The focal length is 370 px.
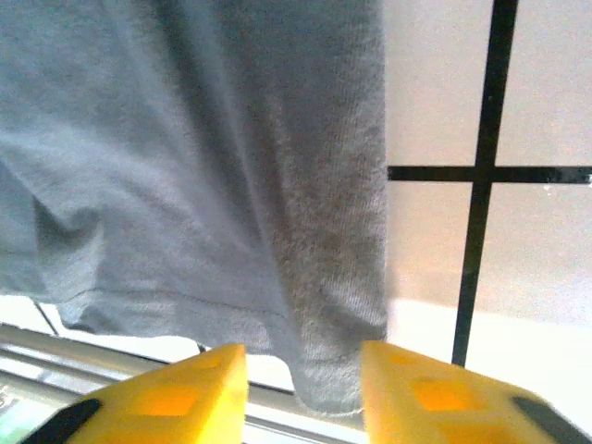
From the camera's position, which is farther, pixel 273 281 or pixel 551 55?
pixel 273 281

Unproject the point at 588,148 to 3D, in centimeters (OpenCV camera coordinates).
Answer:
(5.6, -1.5, 6.9)

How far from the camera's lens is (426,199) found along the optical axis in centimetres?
8.5

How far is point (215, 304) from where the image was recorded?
123mm

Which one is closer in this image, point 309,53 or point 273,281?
point 309,53

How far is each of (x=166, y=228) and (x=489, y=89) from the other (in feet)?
0.30

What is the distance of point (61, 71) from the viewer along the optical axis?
0.303 feet

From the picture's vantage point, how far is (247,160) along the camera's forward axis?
86 mm

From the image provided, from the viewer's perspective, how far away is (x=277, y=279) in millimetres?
99

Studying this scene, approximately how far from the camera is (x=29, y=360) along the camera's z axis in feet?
0.70

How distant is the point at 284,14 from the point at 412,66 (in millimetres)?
27

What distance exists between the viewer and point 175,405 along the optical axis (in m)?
0.07

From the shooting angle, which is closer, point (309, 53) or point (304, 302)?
point (309, 53)

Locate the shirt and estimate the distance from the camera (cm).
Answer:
[185, 139], 8.9 cm

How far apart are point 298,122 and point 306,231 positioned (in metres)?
0.03

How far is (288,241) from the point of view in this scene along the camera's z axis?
9.2cm

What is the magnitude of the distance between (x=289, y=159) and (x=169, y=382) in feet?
0.17

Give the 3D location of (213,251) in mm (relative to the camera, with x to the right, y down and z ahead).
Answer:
(-25, 8, 111)
